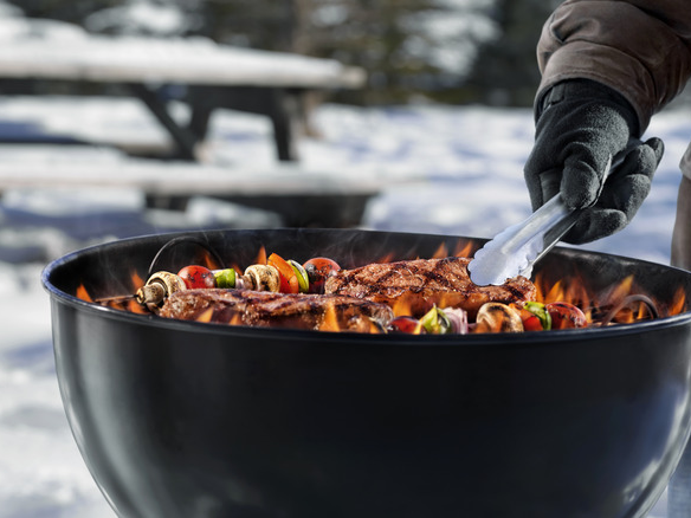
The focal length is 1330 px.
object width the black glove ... 12.1 cm.
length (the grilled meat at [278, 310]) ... 17.5 cm.
